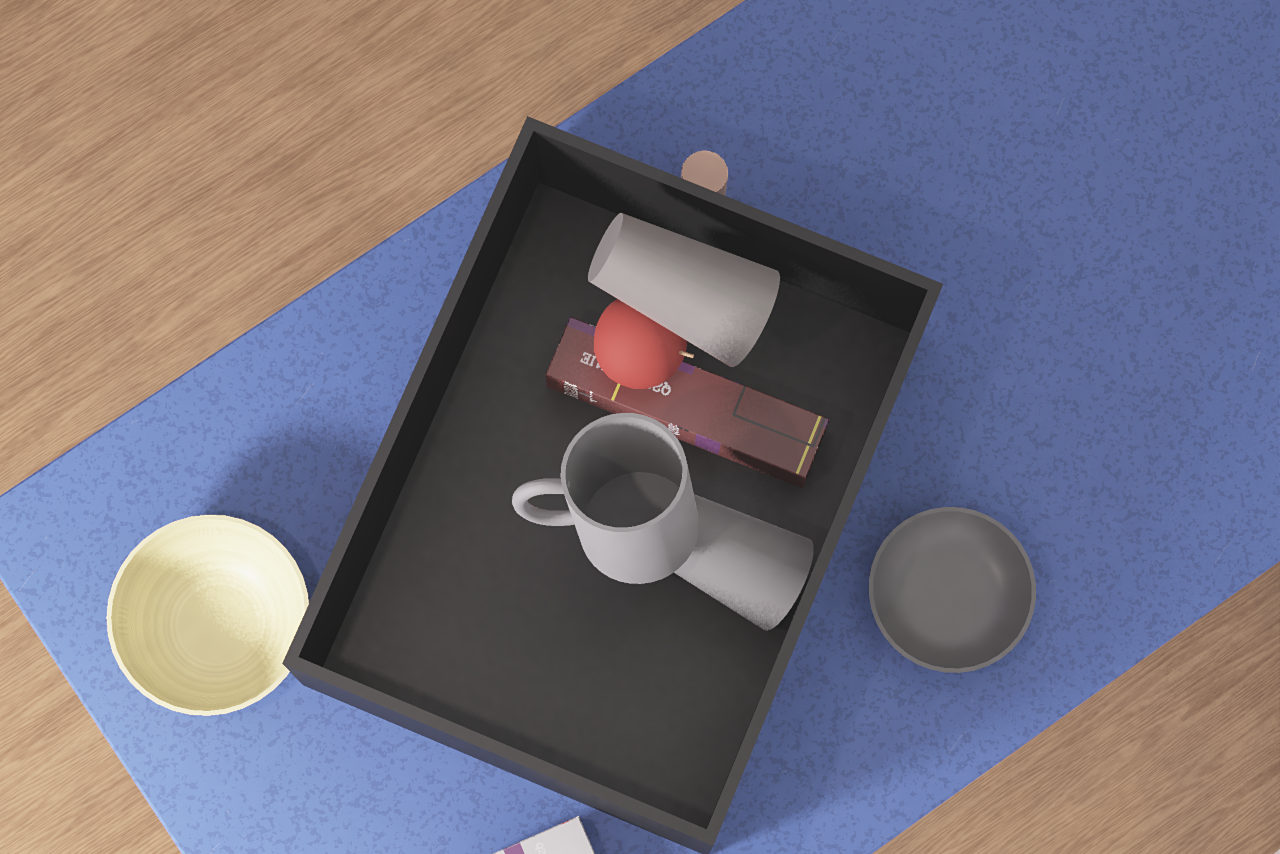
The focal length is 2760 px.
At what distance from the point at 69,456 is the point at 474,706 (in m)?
0.334

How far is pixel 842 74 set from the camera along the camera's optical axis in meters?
1.982

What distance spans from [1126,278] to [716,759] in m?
0.449

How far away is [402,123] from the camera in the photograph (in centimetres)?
269.7

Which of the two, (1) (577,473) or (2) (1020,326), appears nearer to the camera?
(1) (577,473)

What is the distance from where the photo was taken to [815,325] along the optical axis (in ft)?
6.366

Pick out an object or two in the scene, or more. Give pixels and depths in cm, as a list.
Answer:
- box (697, 409): 188.8 cm
- bowl (952, 589): 190.1 cm

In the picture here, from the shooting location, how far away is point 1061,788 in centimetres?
256.6

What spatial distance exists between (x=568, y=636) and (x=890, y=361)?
0.297 metres

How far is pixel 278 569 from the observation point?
187.9cm

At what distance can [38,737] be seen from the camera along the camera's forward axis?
8.431ft

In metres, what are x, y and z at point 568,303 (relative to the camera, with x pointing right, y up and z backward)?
(-0.050, 0.087, -1.943)

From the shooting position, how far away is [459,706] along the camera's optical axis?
1.883 m

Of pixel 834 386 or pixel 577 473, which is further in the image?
pixel 834 386

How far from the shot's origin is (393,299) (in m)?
1.945

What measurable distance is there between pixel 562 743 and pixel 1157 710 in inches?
34.93

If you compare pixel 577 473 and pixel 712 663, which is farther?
pixel 712 663

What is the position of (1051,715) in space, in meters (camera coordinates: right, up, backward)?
(0.282, -0.198, -1.887)
